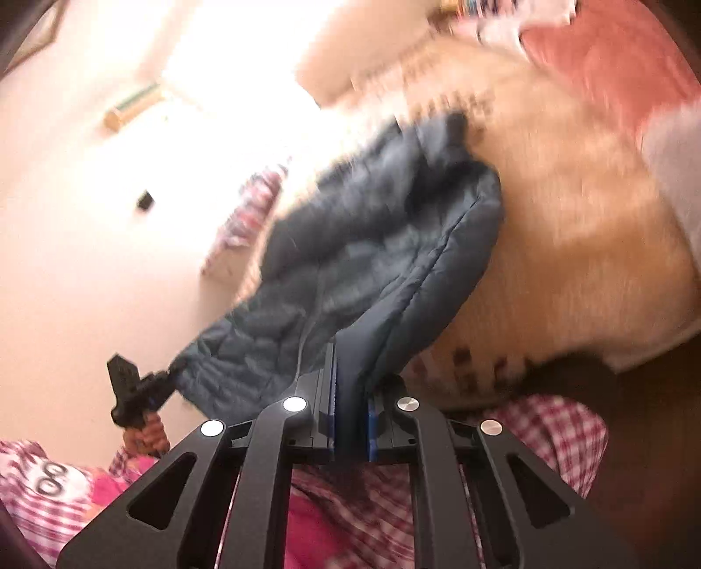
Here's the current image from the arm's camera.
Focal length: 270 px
Taking depth into account, what's the distance between the point at <269, 96> and the point at <260, 80>, in meters? Tell me briefly. Answer: ~0.53 metres
Give the pixel coordinates of the jacket. Answer: <377, 245>
which one is more distant the point at <273, 110> or the point at <200, 291>
Answer in a sentence. Answer: That would be the point at <273, 110>.
